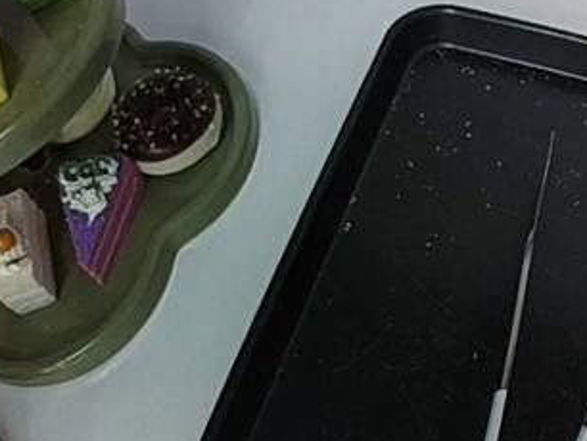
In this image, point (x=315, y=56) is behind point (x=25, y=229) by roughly 7.4 cm.
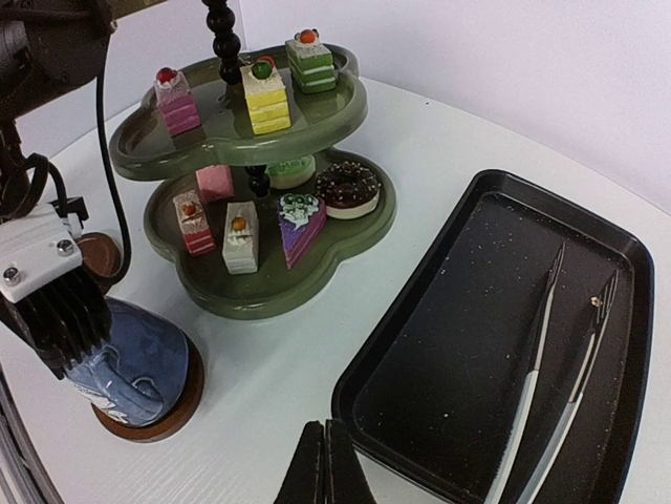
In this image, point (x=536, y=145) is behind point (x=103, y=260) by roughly 12.1 cm.
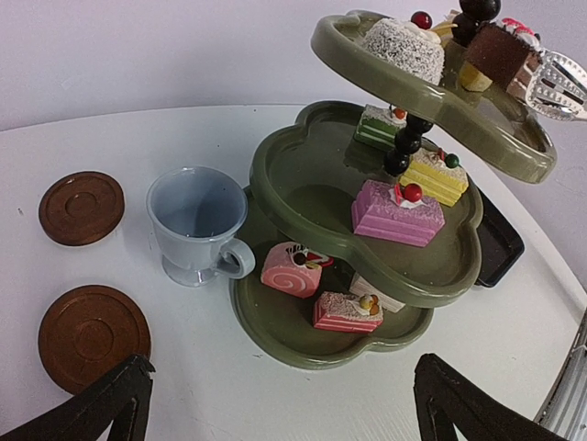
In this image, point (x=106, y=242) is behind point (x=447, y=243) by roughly 5.6 cm.
